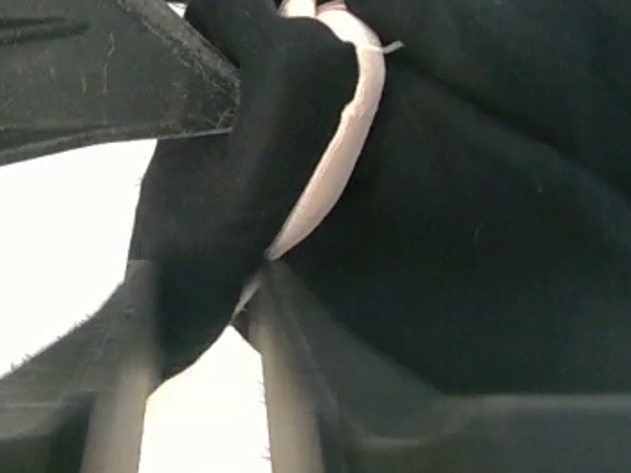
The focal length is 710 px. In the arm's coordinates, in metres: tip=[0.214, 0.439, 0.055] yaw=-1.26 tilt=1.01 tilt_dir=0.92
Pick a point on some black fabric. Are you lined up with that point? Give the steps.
Black fabric: pixel (559, 217)
Going straight down, the gripper lands at: (308, 250)
Offset right in the picture: about 0.063 m
Offset up in the picture: about 0.017 m
Picture right, in the arm's axes = (cos(yaw), sin(yaw)) = (cos(-1.26), sin(-1.26)) = (0.306, -0.952)
Picture up, in the arm's axes = (-sin(yaw), cos(yaw)) = (0.952, 0.306)
Move = offset right * picture right + offset up * picture up = 0.063 * (0.306, -0.952) + 0.017 * (0.952, 0.306) = (0.035, -0.055) m
Target = tip + move = (0.214, 0.439) + (0.035, -0.055) = (0.249, 0.384) m
Distance to move = sqrt(0.035^2 + (-0.055)^2) = 0.065 m
Lined up (within 0.02 m)? 0.065 >= 0.02, so no
